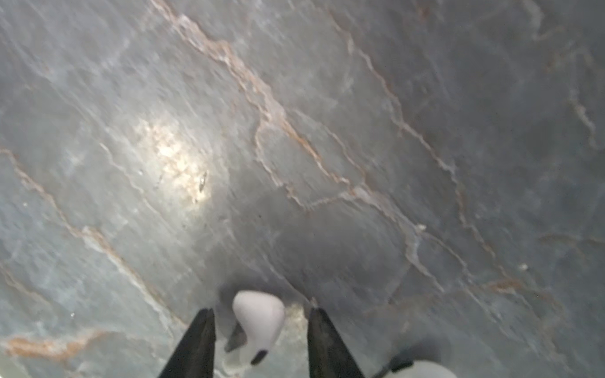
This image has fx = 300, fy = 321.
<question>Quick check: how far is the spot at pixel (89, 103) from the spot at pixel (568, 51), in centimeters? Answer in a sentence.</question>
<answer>distance from the spot at pixel (89, 103) to the spot at pixel (568, 51) is roughly 13.5 centimeters</answer>
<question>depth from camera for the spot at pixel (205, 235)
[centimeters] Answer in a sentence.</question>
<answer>From the viewpoint of this photo, the spot at pixel (205, 235) is 9.5 centimeters away.</answer>
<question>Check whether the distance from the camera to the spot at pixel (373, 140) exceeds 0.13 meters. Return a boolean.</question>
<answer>false</answer>
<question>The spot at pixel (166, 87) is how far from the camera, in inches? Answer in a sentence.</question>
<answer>The spot at pixel (166, 87) lies at roughly 3.2 inches from the camera.</answer>
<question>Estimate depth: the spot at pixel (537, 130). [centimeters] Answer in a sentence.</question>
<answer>Along the camera's viewing axis, the spot at pixel (537, 130) is 9.4 centimeters out.</answer>
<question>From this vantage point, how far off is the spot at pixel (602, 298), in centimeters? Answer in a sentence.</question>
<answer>The spot at pixel (602, 298) appears at a camera distance of 11.1 centimeters.</answer>
